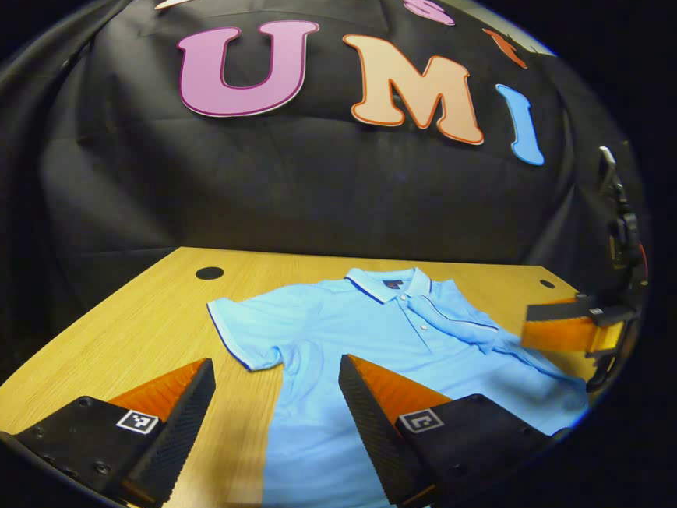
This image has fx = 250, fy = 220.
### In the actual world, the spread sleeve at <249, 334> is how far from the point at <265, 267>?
8.4 in

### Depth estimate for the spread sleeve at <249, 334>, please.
10.1 in

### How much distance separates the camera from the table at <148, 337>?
8.3 in

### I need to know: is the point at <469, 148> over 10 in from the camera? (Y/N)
Y

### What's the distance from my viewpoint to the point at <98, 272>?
15.7 in

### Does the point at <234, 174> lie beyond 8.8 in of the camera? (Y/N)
Y

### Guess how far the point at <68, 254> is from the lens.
13.5 in

